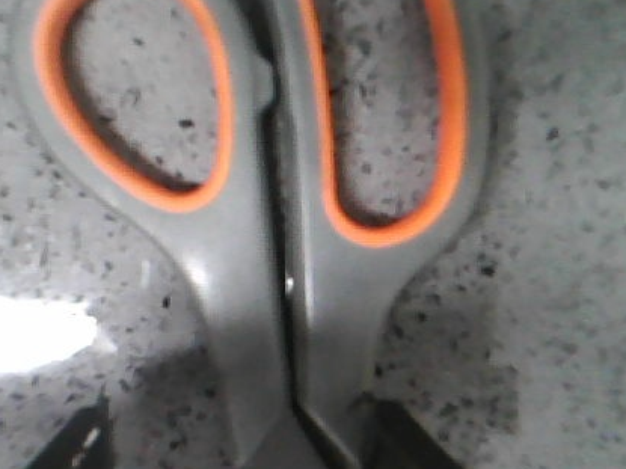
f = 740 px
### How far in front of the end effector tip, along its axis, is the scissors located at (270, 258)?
0.023 m

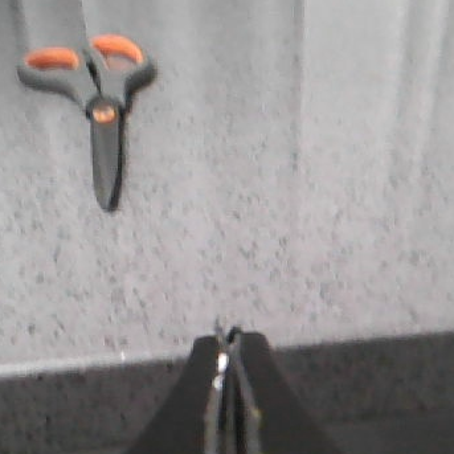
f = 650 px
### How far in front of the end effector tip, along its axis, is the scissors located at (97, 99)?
0.256 m

